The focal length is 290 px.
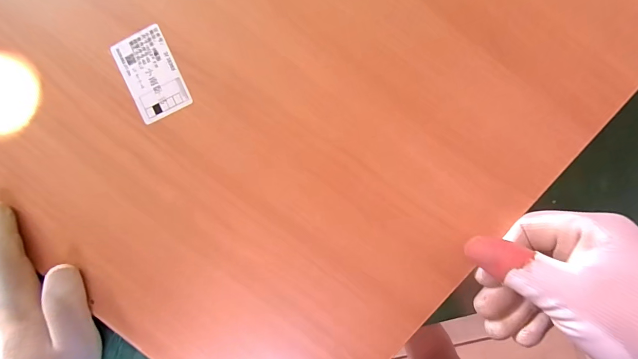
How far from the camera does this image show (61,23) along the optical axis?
0.711 feet

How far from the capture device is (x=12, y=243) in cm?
22.9

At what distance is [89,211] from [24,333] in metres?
0.095

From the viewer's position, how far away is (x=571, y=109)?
0.615ft

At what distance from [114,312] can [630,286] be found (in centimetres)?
34.1

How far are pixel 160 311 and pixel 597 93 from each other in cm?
34.7

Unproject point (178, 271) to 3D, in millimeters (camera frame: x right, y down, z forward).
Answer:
(-111, 73, 233)

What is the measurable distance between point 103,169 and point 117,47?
9.1 centimetres

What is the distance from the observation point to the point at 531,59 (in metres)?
0.185

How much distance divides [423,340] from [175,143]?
30.19 inches

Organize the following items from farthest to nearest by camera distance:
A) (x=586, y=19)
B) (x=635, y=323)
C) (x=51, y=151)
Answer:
(x=51, y=151) > (x=586, y=19) > (x=635, y=323)

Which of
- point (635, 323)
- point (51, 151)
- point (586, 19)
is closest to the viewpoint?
point (635, 323)

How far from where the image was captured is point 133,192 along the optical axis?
0.746ft

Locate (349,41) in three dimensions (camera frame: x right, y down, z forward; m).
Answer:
(0.020, -0.092, 0.196)

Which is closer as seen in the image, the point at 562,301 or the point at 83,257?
the point at 562,301

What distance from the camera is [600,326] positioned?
0.147 meters

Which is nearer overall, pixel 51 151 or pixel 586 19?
pixel 586 19

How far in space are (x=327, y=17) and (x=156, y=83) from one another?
0.431 ft

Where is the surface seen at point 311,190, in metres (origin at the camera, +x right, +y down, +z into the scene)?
(-0.005, 0.008, 0.212)

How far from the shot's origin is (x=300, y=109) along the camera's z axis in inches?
8.06

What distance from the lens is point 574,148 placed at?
19.1 cm

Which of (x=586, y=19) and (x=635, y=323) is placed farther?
(x=586, y=19)

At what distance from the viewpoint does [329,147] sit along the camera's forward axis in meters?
0.206
